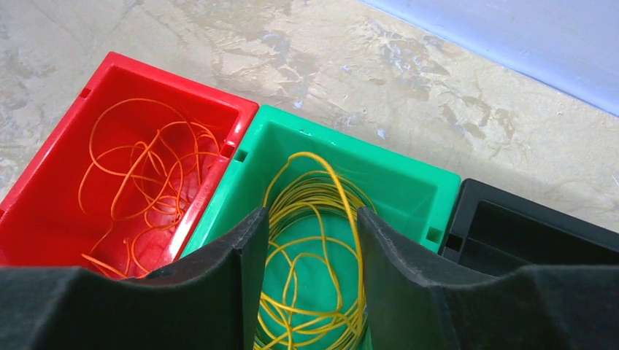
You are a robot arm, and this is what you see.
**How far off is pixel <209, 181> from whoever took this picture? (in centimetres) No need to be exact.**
roughly 18cm

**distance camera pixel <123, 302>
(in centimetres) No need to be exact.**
roughly 4cm

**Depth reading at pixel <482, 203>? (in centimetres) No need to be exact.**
roughly 16cm

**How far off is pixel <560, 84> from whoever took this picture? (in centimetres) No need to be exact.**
roughly 26cm

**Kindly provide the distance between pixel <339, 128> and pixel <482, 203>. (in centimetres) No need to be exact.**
roughly 14cm

